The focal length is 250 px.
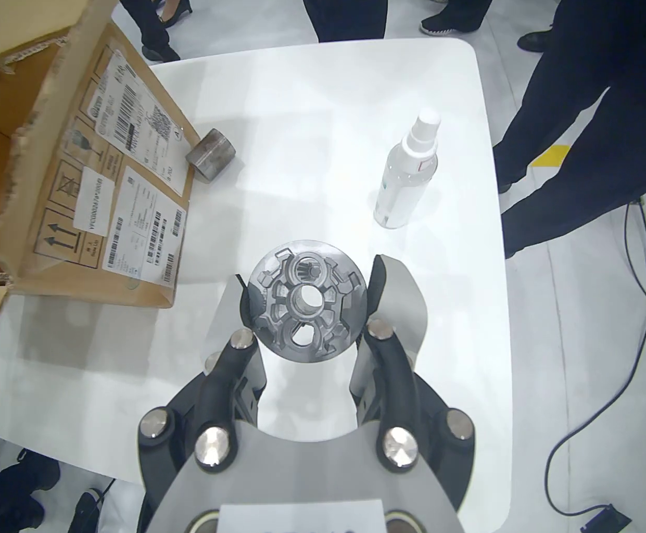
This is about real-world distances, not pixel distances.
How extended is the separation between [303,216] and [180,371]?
0.219m

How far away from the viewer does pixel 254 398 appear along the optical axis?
86 millimetres

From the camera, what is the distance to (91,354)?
0.288m

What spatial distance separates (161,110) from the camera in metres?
0.250

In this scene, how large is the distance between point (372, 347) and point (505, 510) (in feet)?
0.932

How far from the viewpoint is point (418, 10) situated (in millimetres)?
1105

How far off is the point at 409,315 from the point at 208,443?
7.0 cm

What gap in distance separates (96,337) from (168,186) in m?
0.205

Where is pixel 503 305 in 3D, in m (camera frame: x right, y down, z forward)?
(0.182, 0.041, 0.248)

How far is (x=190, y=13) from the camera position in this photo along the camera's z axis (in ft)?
4.359

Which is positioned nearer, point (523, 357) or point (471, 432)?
point (471, 432)

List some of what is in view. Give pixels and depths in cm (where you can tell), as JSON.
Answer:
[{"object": "small metal cylinder", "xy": [212, 153], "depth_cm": 28.5}, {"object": "clear spray bottle", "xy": [406, 172]}]

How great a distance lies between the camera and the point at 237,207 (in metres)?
0.301

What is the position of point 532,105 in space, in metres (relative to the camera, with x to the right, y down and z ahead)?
(0.505, -0.385, 0.558)

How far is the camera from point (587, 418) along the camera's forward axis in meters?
0.665

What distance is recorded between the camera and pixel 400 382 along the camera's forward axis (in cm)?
6.9

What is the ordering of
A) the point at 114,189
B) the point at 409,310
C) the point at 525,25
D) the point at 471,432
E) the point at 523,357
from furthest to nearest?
the point at 525,25, the point at 523,357, the point at 114,189, the point at 409,310, the point at 471,432

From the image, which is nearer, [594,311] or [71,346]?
[71,346]
